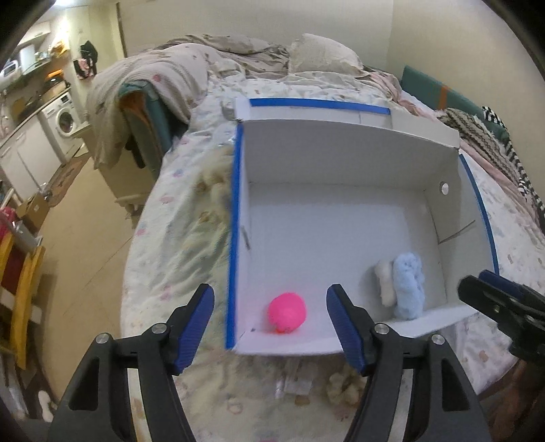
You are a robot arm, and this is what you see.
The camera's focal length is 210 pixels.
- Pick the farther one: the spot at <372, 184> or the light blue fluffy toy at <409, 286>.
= spot at <372, 184>
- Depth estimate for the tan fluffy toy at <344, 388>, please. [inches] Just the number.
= 7.2
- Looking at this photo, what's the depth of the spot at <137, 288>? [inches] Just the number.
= 10.4
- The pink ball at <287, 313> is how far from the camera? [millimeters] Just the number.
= 219
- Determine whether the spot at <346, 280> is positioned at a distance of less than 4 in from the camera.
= No
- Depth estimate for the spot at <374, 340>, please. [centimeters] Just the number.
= 6.8
